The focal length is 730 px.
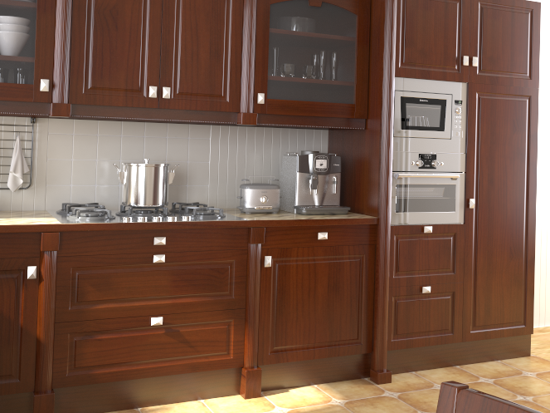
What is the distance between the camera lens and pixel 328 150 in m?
4.21

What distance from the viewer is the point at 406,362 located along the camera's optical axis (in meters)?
3.88

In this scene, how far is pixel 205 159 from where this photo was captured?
394cm

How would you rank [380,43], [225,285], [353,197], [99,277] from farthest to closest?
[353,197] > [380,43] > [225,285] > [99,277]

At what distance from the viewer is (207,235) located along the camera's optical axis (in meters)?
3.38

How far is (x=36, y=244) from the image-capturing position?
3.10 metres

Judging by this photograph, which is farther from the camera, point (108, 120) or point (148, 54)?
point (108, 120)

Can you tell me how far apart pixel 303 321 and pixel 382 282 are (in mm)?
439

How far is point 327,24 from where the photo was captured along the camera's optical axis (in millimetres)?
3645

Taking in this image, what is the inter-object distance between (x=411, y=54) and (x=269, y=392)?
5.93 ft

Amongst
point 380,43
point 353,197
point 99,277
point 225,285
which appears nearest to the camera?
point 99,277

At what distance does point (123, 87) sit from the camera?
10.8 ft

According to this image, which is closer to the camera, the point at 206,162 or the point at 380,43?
the point at 380,43

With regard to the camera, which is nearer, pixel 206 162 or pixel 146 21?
pixel 146 21

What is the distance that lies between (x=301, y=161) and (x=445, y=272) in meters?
0.98

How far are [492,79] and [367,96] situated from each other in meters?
0.75

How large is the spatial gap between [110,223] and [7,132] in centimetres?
81

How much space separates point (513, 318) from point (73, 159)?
2512 mm

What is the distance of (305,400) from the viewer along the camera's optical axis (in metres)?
3.46

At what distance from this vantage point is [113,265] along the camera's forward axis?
127 inches

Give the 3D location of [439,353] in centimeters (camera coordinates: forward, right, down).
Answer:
(395, 88, 78)

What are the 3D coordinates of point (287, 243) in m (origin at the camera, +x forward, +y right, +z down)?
(3.53, 0.06, 0.18)

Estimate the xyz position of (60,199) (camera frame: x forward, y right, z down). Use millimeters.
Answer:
(3682, -1040, -42)
